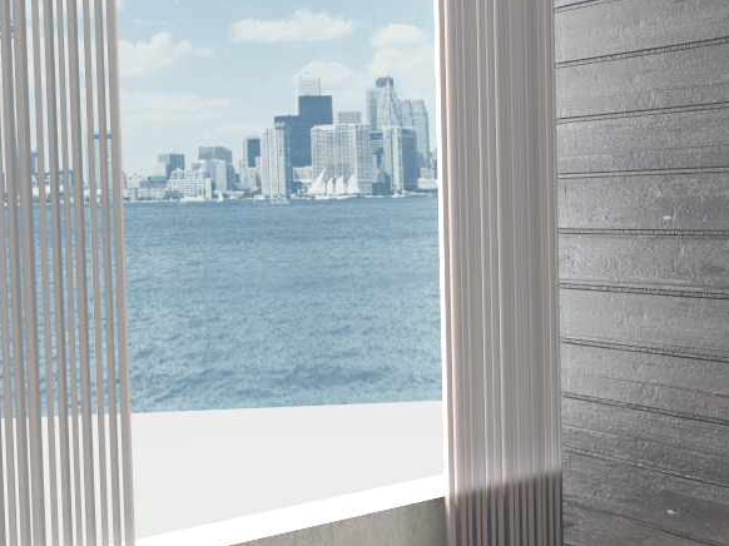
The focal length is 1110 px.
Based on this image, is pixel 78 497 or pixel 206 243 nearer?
pixel 78 497

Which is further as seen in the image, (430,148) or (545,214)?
(430,148)

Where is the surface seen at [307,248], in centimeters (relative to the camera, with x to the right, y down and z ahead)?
(-164, -70, 3178)

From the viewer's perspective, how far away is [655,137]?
7.69 ft

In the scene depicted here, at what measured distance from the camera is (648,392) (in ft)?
7.90

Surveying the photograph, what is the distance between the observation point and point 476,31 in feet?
9.90

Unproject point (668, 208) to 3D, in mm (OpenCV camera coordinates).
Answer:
(629, -134, 2333)

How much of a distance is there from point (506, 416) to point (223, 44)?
29096mm

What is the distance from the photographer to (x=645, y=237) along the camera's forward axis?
2.38 m

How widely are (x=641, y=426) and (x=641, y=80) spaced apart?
738mm

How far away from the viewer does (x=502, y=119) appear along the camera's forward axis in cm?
309

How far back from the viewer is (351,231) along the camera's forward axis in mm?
31897

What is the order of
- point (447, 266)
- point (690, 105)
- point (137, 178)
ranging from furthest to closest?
1. point (137, 178)
2. point (447, 266)
3. point (690, 105)

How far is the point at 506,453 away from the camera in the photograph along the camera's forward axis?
125 inches

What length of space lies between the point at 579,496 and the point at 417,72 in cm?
2992

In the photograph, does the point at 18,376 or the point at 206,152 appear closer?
the point at 18,376

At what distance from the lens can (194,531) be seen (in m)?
2.82

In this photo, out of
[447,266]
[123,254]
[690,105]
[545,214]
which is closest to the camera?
[690,105]

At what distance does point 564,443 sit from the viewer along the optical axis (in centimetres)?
261

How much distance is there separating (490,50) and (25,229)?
55.3 inches

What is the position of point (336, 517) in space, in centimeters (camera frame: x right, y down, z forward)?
(-7, 64, 293)

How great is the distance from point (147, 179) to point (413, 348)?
9059 mm

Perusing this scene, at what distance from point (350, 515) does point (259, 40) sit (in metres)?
29.3
